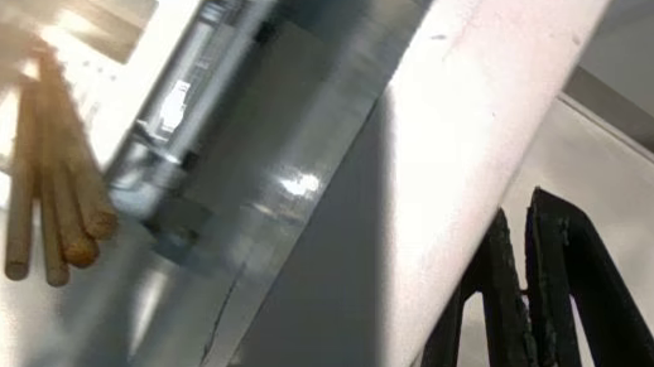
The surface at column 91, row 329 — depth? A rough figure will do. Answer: About 84cm.
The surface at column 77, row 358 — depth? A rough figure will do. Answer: About 84cm.
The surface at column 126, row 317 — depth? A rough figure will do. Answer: About 85cm.
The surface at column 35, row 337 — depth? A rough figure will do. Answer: About 84cm.
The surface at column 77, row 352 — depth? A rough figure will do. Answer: About 84cm.
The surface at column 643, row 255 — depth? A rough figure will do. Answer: About 93cm.
